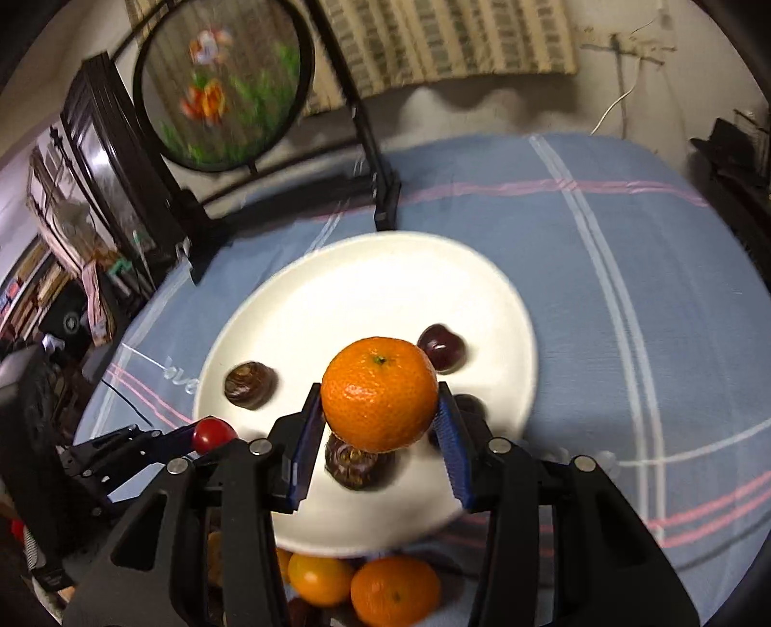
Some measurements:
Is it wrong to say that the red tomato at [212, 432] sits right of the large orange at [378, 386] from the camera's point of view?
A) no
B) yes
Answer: B) yes
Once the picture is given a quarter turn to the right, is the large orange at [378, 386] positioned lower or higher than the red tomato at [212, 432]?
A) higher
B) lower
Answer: B) lower
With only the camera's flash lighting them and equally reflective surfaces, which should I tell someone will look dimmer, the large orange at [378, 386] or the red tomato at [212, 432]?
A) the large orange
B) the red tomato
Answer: B) the red tomato
